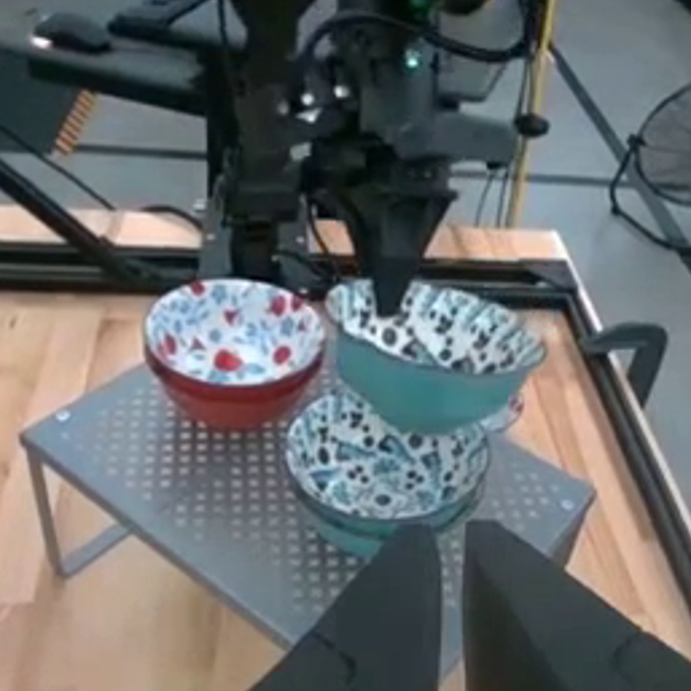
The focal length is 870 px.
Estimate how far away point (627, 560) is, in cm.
75.1
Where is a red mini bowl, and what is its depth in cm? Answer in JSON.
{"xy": [232, 334], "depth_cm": 59.0}
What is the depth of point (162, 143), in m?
2.969
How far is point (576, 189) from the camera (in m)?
3.098
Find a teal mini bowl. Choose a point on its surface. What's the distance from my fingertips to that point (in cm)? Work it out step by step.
Where the fingertips would meet: pixel (456, 557), depth ≈ 10.9 cm
Teal mini bowl: pixel (436, 361), depth ≈ 50.2 cm
Forward = object depth - fingertip depth = 50.2 - 10.9 = 39.3 cm
Right of the fingertips ≈ 2.7 cm
Down from the fingertips ≈ -4.5 cm
Total distance = √(forward² + right² + down²) = √(39.3² + 2.7² + (-4.5)²) = 39.6 cm
